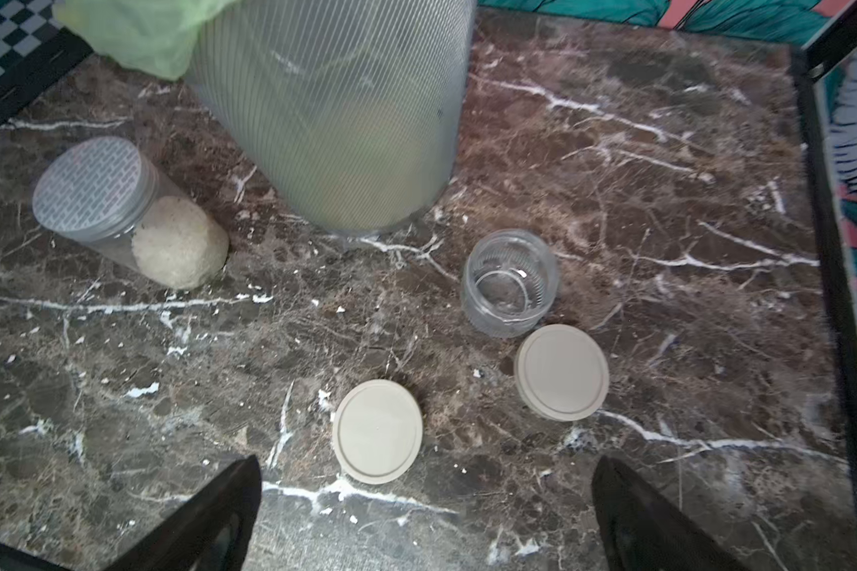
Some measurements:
Should a hand pushing the dotted-lid jar toward the gripper rest on its right side, camera's view?
a: yes
b: no
-> b: no
If a person described the dotted-lid jar as being to the left of the beige lid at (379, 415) here, did they get it right?
a: yes
b: no
-> a: yes
In the camera image, which side of the beige lid, left or right, is the one nearer the gripper?
a: left
b: right
-> b: right
